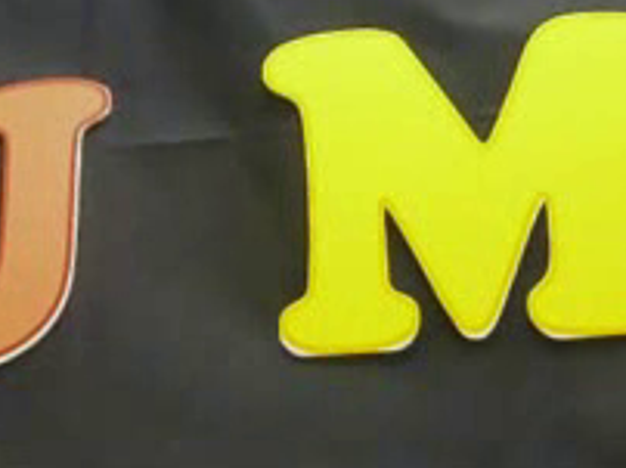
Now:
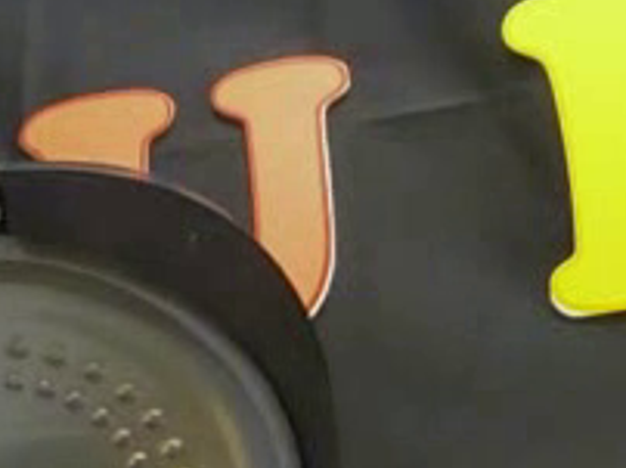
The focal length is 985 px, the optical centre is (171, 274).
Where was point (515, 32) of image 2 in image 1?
[275, 73]
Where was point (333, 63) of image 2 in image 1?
[97, 87]
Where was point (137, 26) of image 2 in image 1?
out of view
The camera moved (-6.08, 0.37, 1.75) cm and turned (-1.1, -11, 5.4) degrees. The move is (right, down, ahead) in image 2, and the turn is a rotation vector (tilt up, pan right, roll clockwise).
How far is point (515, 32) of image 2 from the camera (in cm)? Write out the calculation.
Match in image 1: (275, 73)
Lens distortion: too large to triangulate
Depth ≈ 72.8 cm
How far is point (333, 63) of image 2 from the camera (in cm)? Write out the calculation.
Match in image 1: (97, 87)
Lens distortion: too large to triangulate
Depth ≈ 81.7 cm
